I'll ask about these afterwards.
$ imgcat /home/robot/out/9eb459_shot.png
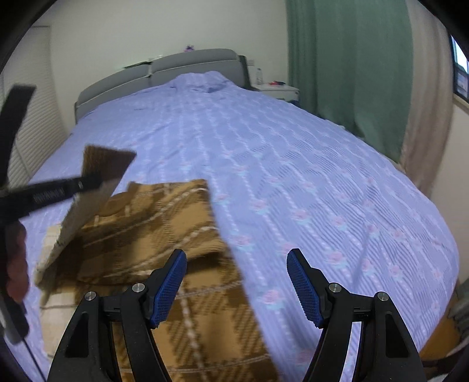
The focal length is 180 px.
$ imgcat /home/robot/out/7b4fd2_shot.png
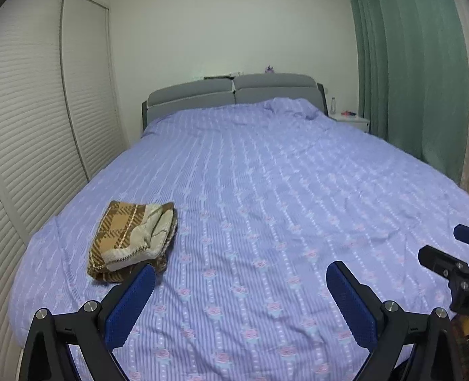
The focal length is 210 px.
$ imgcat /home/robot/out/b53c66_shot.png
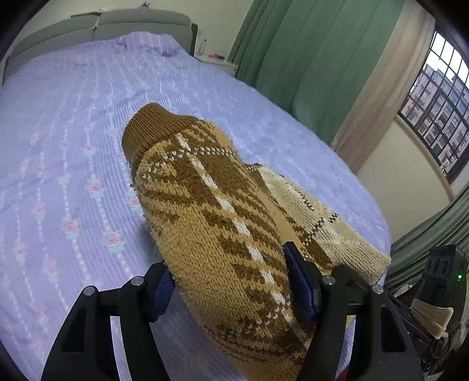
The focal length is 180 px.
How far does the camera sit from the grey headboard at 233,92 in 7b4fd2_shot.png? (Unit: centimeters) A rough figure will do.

186 centimeters

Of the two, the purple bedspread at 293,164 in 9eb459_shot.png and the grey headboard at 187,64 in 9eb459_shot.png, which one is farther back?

the grey headboard

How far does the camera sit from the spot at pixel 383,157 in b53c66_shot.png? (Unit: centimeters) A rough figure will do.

97 centimeters

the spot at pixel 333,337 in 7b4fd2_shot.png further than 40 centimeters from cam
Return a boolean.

false

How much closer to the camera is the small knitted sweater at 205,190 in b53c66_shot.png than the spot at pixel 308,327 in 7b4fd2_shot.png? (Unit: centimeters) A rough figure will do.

17 centimeters

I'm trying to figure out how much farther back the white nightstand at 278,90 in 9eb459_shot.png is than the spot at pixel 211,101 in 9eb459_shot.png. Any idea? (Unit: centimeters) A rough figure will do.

87 centimeters

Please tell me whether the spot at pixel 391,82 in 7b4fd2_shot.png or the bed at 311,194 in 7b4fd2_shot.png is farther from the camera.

the spot at pixel 391,82 in 7b4fd2_shot.png

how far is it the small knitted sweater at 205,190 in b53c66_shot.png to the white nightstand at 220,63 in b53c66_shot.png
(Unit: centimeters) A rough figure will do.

209 centimeters

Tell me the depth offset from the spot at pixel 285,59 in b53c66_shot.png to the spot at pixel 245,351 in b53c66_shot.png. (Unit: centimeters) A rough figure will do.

-110 centimeters

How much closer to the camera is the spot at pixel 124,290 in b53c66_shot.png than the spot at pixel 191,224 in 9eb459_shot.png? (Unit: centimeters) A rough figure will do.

18 centimeters

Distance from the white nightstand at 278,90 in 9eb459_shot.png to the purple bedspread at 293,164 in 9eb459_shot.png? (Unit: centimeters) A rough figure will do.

173 centimeters

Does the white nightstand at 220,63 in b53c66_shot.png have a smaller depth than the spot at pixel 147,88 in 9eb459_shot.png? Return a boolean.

false

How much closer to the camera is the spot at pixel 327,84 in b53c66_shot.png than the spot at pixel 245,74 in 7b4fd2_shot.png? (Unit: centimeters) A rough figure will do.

86 centimeters

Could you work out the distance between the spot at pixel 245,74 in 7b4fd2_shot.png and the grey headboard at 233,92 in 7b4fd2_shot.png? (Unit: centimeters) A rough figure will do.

26 centimeters

